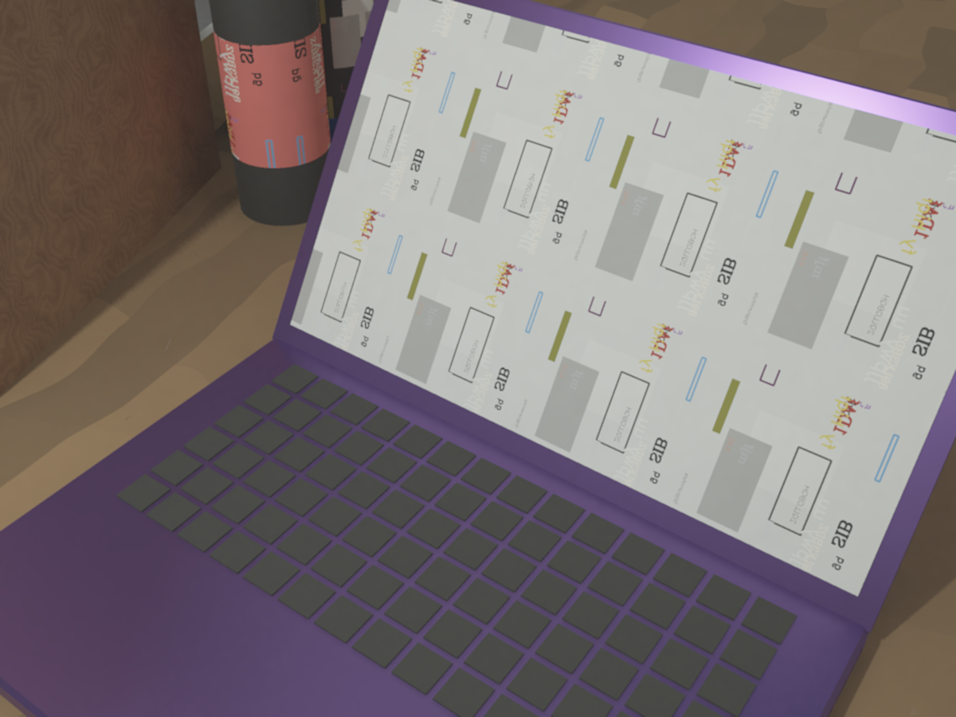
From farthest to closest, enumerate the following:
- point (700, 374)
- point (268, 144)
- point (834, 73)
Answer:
point (834, 73) > point (268, 144) > point (700, 374)

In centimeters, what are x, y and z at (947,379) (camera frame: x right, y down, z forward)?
(17.3, 0.8, 39.1)

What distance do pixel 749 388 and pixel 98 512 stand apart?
0.906ft

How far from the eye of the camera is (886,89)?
0.814 metres

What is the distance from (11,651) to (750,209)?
0.331 meters

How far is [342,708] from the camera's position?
0.377m

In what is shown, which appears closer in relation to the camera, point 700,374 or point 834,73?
point 700,374

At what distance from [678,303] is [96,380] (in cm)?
29.4

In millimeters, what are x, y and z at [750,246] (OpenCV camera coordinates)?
(110, -45, 426)

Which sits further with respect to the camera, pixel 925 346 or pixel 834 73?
pixel 834 73

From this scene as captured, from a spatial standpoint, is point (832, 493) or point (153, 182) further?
point (153, 182)

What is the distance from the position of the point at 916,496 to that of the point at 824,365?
0.195 ft

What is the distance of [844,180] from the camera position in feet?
1.339

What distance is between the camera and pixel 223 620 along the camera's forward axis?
40.6cm

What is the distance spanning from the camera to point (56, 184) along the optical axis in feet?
1.773

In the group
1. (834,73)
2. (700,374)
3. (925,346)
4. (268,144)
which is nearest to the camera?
(925,346)

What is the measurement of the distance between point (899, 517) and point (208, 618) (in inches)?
10.46

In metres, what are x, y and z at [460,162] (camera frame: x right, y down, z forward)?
(-0.008, -0.091, 0.491)

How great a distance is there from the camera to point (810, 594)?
416 mm

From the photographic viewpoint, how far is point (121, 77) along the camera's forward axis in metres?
0.579

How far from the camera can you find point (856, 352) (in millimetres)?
406

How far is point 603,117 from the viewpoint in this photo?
456 millimetres

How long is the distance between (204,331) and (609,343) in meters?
0.233
